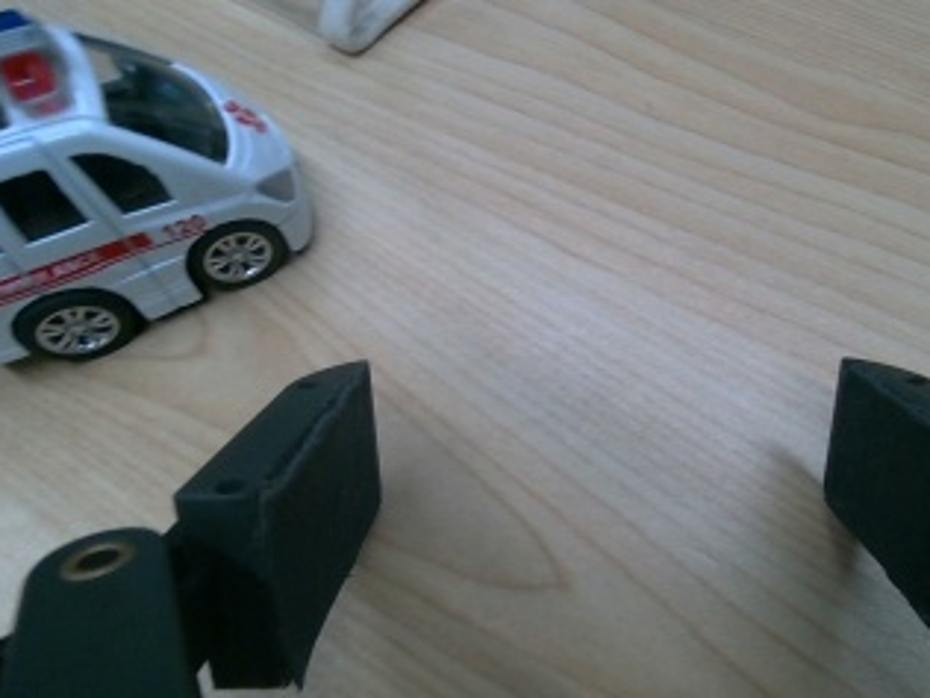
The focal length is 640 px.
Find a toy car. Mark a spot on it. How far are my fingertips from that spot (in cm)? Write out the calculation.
Where the fingertips would meet: at (600, 390), depth ≈ 11.2 cm
Toy car: at (119, 204), depth ≈ 10.1 cm
Ahead = object depth - fingertip depth = 10.1 - 11.2 = -1.1 cm
Right of the fingertips ≈ -7.7 cm
Down from the fingertips ≈ -3.0 cm
Total distance = sqrt(ahead^2 + right^2 + down^2) = sqrt((-1.1)^2 + (-7.7)^2 + (-3.0)^2) = 8.3 cm
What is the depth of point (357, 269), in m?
0.127
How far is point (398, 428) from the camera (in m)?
0.110
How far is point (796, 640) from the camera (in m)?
0.094
